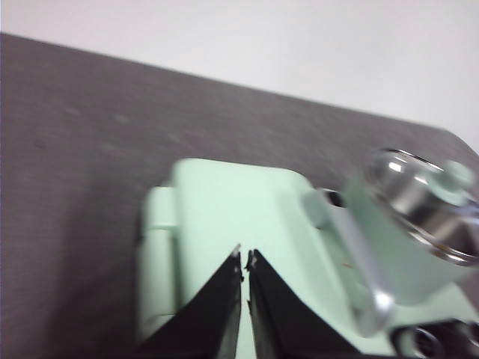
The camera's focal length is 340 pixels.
### Moving forward 10 centimetres along where it's aimed, does the hand stay short of the lid? (yes/no)
yes

### The lid right of the gripper? (yes/no)
yes

